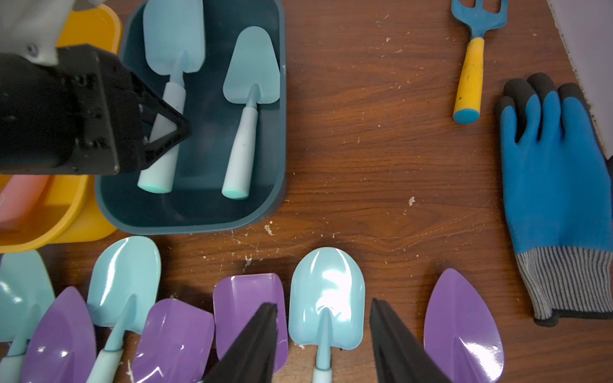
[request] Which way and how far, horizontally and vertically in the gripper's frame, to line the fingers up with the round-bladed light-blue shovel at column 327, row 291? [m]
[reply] 0.007m to the right, 0.091m down
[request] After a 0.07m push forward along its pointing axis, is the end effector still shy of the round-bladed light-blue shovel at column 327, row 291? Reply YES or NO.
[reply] YES
